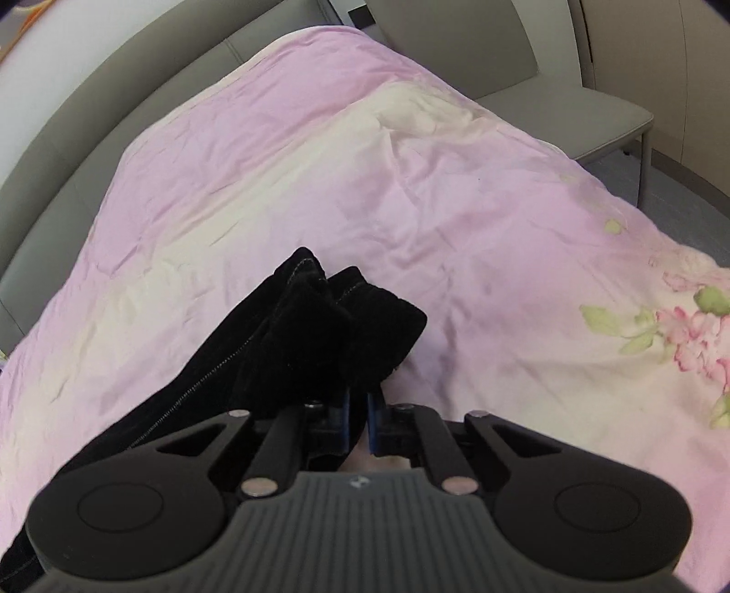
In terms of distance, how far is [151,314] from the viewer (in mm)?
394

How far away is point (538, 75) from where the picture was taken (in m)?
0.71

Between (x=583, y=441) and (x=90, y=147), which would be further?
(x=90, y=147)

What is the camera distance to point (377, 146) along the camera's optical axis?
0.35 meters

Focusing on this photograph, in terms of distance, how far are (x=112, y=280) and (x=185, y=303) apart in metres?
0.33

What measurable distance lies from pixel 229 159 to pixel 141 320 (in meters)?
0.30

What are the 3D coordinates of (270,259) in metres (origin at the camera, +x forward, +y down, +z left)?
(0.319, -0.046, 0.086)

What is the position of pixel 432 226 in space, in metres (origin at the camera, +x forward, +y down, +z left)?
(0.274, -0.066, -0.061)

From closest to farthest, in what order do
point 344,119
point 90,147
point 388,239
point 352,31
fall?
1. point 388,239
2. point 344,119
3. point 352,31
4. point 90,147

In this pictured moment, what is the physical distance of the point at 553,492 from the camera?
50mm

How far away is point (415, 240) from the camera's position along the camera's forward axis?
0.903 feet

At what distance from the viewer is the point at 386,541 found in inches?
1.70

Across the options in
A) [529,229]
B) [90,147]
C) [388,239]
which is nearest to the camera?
[529,229]

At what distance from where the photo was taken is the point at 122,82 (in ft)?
2.20

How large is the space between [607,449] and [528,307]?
3.94 inches

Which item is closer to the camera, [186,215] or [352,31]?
[186,215]

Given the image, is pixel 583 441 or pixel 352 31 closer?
pixel 583 441

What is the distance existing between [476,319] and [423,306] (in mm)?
41

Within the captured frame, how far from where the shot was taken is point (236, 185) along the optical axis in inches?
19.08

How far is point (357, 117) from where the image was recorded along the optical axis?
0.41 meters

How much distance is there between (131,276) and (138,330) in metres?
0.18

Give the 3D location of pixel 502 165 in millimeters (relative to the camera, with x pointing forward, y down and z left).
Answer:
(287, -135, -137)

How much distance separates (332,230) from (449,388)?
17.8cm
